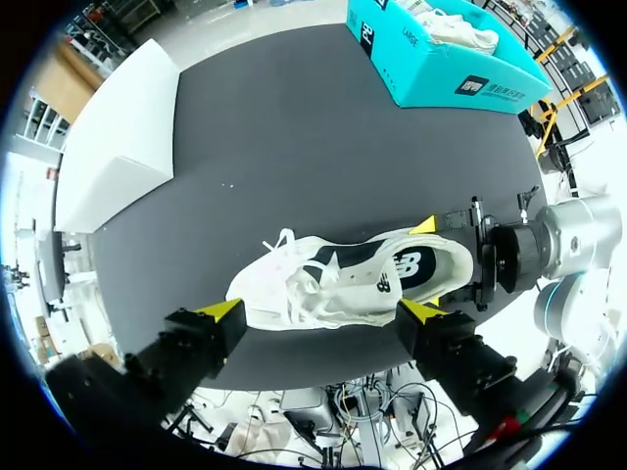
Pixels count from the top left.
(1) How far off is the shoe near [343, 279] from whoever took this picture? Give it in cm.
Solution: 18.7 cm.
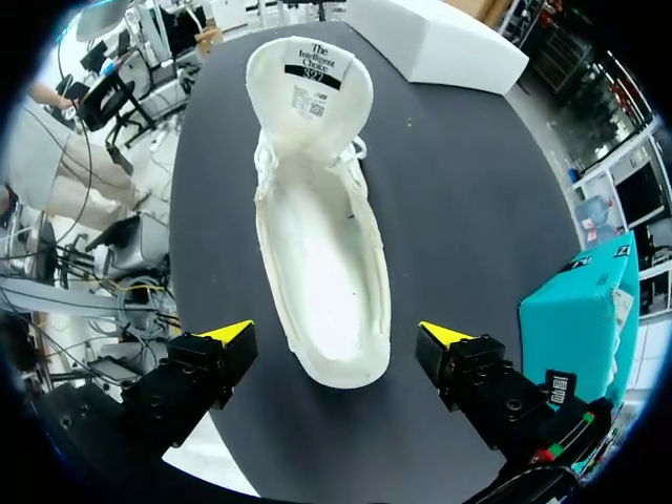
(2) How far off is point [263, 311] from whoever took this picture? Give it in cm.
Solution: 20.7 cm.
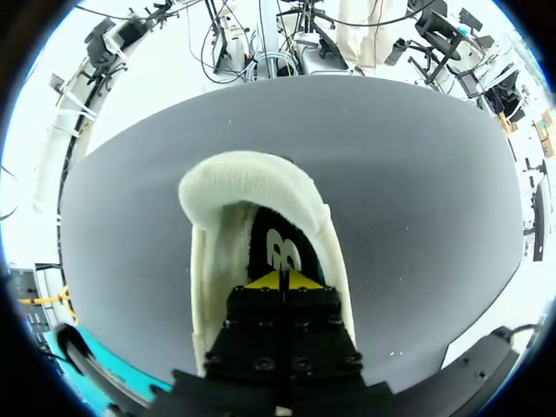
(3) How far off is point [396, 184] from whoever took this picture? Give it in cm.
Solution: 16.0 cm.
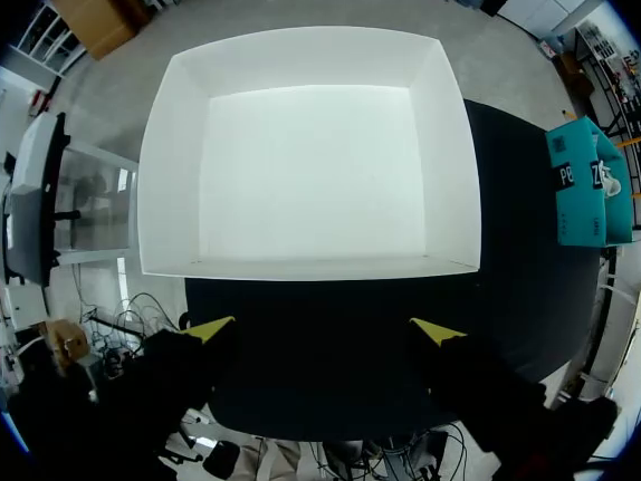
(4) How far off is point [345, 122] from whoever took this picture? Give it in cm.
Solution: 34.3 cm.
